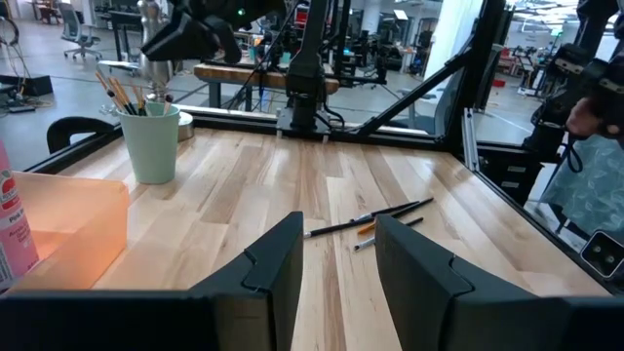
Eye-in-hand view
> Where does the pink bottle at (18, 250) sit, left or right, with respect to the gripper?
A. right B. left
B
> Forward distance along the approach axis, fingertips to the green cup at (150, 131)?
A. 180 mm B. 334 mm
B
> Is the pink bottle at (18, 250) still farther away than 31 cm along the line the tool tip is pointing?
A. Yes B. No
B
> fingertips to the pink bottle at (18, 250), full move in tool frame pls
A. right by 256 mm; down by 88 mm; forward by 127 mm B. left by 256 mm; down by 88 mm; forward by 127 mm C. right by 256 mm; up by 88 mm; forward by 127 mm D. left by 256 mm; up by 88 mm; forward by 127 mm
B
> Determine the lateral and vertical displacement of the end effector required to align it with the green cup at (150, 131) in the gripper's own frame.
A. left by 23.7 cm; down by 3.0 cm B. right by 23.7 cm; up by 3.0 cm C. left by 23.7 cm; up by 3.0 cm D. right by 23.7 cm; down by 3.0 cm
A
